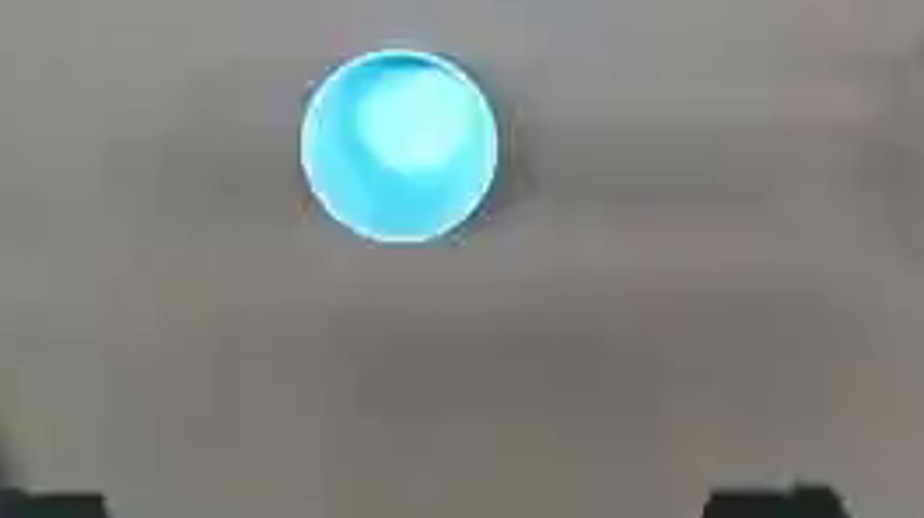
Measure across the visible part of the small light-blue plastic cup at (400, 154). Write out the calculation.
Real span ~ 8.4 cm
Edges: (400, 50), (400, 243)
Span in pixels = 243 - 50 = 193 px
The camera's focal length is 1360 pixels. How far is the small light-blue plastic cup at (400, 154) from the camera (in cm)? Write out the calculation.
Depth = focal length * real span / span in pixels = 1360 * 8.4 / 193 = 59.2 cm
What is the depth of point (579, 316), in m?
0.625
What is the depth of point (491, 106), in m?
0.610
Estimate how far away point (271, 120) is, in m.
0.611
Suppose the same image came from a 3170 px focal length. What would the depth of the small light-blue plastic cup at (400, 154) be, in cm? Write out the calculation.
Depth = focal length * real span / span in pixels = 3170 * 8.4 / 193 = 138.0 cm
